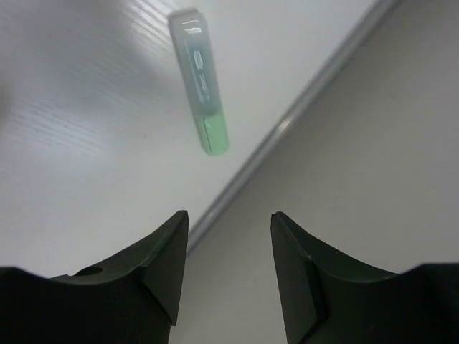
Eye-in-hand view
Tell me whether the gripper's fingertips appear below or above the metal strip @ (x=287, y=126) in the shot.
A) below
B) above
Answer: A
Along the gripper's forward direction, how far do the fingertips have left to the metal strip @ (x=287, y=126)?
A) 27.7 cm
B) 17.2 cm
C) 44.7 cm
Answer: B
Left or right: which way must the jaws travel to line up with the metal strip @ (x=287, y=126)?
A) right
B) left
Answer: A
